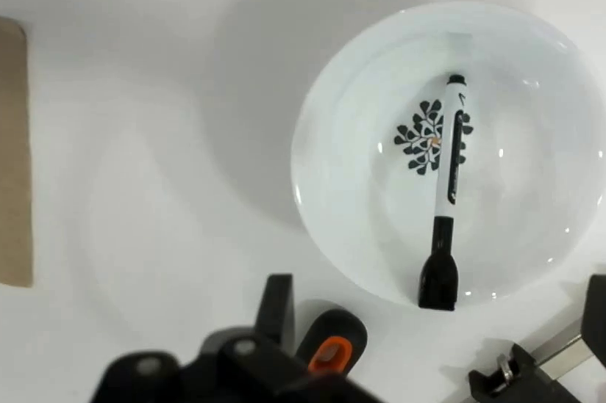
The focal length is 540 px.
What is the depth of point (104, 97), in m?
0.298
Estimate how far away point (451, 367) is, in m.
0.373
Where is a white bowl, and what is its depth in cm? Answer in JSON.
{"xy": [539, 142], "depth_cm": 30.1}
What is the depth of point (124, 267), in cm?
34.1
